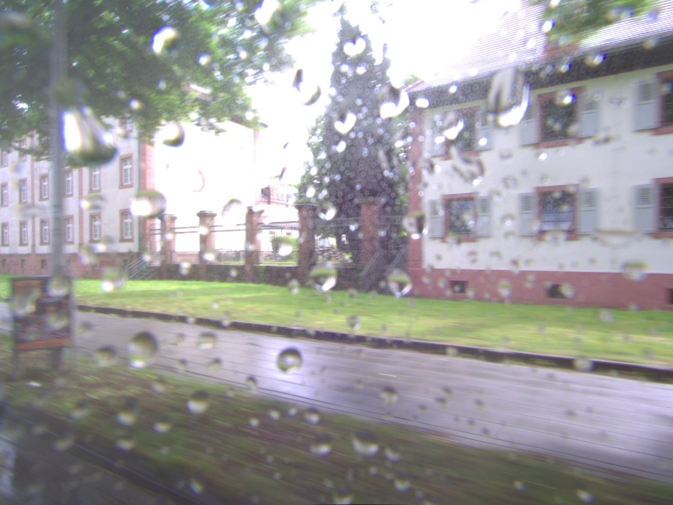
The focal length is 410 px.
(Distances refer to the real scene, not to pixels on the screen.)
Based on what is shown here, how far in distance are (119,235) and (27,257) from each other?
13.5 m

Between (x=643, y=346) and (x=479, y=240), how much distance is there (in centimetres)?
909

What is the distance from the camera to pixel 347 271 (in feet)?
56.8

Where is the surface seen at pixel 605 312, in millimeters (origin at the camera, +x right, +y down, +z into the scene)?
(6665, 1429, 9936)

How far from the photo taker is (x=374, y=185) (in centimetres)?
1742

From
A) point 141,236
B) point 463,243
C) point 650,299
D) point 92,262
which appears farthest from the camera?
point 92,262

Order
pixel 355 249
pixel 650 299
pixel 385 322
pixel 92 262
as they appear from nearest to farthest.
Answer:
pixel 385 322, pixel 650 299, pixel 355 249, pixel 92 262

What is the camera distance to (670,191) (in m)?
14.2

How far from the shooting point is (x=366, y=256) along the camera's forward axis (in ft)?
55.2

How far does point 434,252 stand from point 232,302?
306 inches

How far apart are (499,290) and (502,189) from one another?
3336 mm

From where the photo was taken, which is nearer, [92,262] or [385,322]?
[385,322]

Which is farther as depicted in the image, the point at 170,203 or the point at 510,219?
the point at 170,203

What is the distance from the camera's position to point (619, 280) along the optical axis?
12.0 m

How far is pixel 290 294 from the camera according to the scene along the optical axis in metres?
14.3

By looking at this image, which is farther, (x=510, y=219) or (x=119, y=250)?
(x=119, y=250)

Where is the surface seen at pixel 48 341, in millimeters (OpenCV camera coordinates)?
(-3614, 1074, 5342)

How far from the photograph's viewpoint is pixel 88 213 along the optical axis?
97.5 ft

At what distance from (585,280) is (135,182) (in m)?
25.2

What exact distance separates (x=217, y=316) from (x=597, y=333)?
7274mm

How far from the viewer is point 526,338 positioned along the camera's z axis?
6282mm

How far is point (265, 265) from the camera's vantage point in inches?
792

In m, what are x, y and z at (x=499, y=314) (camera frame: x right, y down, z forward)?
(3.66, 1.35, 9.05)
